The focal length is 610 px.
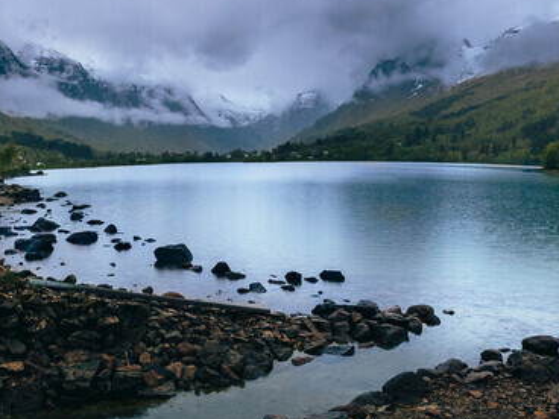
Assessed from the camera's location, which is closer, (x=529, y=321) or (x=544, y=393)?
(x=544, y=393)

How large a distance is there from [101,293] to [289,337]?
9.20 m

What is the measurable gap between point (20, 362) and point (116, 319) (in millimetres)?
3994

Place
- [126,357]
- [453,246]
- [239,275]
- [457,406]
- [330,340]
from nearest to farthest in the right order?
[457,406] → [126,357] → [330,340] → [239,275] → [453,246]

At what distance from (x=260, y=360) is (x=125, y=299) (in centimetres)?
766

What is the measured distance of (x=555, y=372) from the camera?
22.9 meters

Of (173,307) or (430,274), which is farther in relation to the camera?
(430,274)

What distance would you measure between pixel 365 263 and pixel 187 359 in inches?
1130

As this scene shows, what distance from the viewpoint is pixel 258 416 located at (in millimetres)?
21283

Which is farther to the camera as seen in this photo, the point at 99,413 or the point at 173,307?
the point at 173,307

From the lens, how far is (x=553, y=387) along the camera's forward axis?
2097 cm

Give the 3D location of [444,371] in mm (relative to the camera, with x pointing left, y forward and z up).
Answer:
(-6566, 23907, -6261)

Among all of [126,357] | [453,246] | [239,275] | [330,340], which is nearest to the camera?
[126,357]

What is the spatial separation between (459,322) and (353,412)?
15.5 meters

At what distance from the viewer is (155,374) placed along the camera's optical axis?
23856 millimetres

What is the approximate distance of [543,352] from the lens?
26.6m

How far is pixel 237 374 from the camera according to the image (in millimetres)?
24780

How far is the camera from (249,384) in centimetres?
2428

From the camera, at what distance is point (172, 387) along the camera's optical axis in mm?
23408

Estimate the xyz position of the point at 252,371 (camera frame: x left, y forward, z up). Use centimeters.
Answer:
(91, 2507, -637)

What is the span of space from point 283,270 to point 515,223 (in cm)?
4082

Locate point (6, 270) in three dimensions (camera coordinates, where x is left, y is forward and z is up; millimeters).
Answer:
(16317, 38868, -3564)

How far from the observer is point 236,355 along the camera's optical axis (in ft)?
83.8
